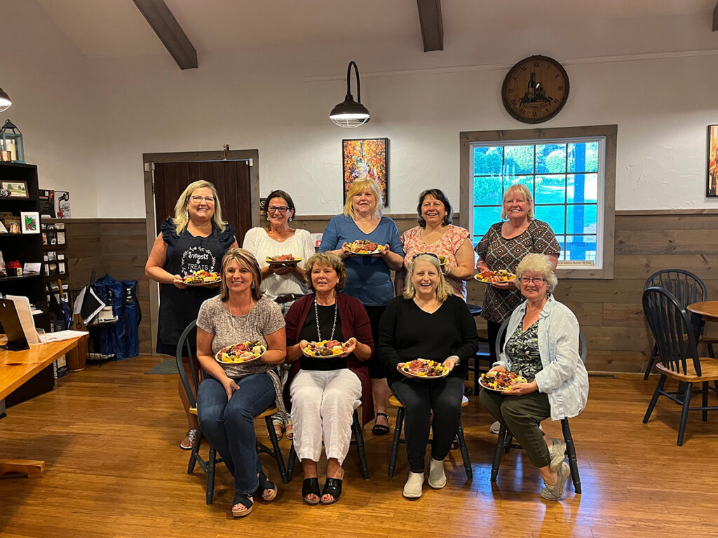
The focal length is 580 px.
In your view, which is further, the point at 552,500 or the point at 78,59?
the point at 78,59

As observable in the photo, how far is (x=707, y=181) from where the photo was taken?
15.0 ft

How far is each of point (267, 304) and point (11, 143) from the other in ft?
10.1

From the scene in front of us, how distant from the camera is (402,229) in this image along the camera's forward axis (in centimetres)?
508

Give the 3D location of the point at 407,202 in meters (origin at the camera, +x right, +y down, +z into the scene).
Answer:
(0.43, -0.59, 5.07)

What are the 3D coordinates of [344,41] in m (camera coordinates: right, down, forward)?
(-0.13, -2.00, 5.07)

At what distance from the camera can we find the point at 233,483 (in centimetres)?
292

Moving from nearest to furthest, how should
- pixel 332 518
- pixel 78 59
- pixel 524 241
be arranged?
pixel 332 518
pixel 524 241
pixel 78 59

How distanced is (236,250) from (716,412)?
130 inches

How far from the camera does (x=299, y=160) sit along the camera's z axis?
5223 mm

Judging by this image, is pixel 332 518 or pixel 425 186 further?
pixel 425 186

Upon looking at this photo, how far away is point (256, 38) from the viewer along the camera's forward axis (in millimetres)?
5133

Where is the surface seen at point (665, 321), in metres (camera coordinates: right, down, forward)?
(1.80, 0.31, 3.39)

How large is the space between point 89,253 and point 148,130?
131cm

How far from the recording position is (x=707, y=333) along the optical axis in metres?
4.59

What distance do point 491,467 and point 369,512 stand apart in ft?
2.44

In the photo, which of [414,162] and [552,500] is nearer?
[552,500]

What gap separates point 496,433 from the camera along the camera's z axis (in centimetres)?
350

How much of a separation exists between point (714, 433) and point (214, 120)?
460cm

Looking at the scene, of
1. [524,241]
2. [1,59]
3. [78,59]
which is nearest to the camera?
[524,241]

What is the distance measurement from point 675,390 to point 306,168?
3.49 m

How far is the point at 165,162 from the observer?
5461 mm

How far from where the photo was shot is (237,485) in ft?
8.52
